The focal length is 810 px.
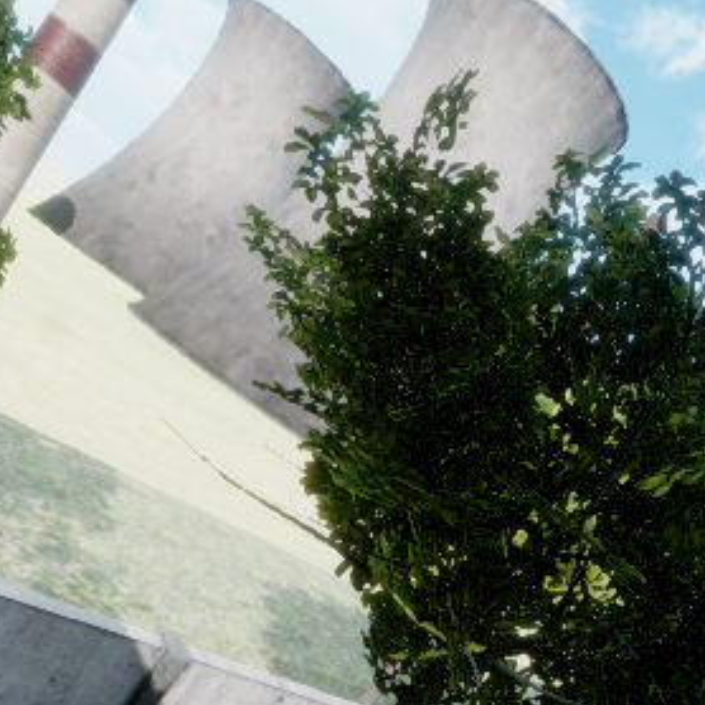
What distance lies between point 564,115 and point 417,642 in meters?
78.6

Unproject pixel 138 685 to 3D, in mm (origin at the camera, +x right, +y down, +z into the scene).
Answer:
(-1338, 2089, 4907)

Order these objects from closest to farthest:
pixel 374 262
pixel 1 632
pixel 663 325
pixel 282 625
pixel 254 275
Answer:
pixel 1 632, pixel 663 325, pixel 374 262, pixel 282 625, pixel 254 275

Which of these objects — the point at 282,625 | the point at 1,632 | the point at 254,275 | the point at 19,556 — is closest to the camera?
the point at 1,632

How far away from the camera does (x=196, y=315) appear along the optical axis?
7659cm

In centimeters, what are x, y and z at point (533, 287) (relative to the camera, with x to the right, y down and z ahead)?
(201, -65, 904)

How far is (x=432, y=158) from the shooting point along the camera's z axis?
8041cm

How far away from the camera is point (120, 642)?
476cm

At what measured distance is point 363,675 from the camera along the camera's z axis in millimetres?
19700

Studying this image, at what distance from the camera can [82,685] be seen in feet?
15.5

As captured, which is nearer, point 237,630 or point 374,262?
point 374,262

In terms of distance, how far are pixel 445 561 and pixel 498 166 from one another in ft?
244

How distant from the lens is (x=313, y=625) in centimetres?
2124

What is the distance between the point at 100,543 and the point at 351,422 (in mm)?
9973

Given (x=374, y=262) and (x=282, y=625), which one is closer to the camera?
(x=374, y=262)

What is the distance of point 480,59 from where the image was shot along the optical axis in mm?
81575

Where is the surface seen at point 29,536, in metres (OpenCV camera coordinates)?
(-6.05, 3.55, 15.58)

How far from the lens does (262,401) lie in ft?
234

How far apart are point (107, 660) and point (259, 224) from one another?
7.40 meters

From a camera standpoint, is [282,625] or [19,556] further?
[282,625]

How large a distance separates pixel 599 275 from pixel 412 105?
7915cm

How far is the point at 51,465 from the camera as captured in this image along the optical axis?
20671 millimetres

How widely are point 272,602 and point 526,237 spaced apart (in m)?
13.8
